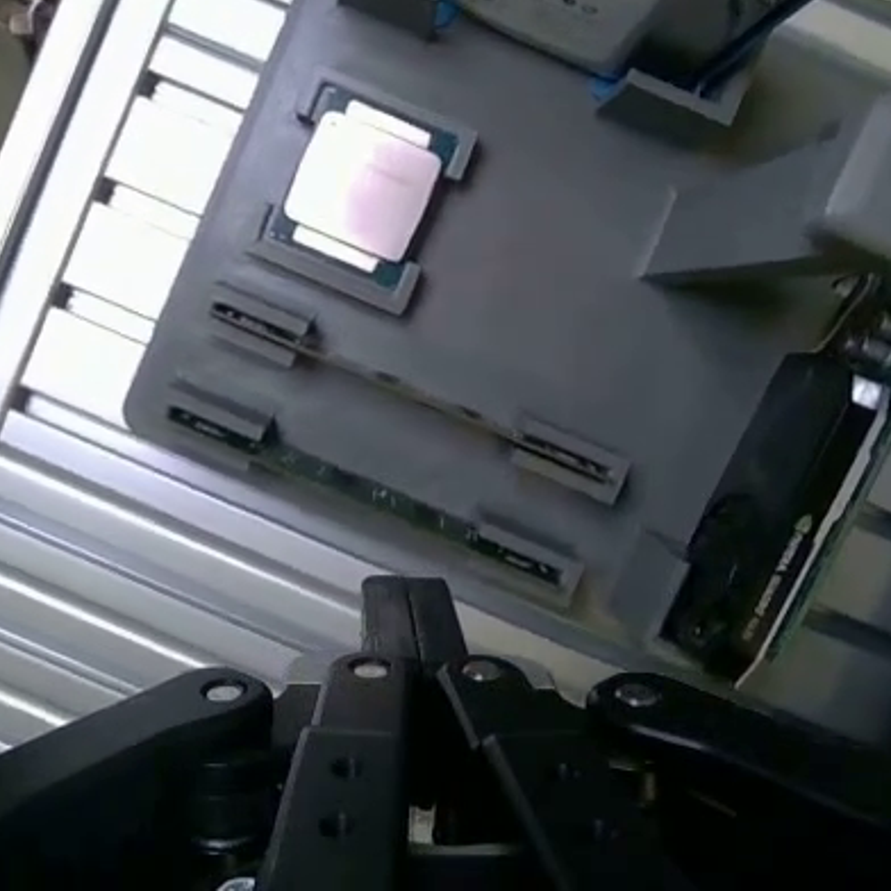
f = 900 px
the square processor est. width (mm): 42
range to the square processor (mm): 288
